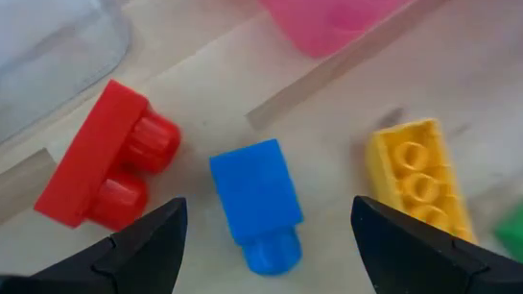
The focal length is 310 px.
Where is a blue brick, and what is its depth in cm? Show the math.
Location: (257, 205)
Edges: (242, 148), (282, 274)
Size in the image = √((282 - 242)² + (274 - 148)²) = 132 px
Actual size ≈ 5.8 cm
Depth = focal length × actual size / size in the image = 310 × 5.8 / 132 = 13.6 cm
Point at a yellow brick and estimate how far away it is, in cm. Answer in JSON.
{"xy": [418, 175], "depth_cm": 14.9}
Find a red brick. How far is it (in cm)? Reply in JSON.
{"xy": [107, 157], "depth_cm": 13.1}
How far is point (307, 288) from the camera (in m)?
0.162
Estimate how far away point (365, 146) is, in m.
0.171
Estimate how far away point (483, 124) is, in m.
0.177
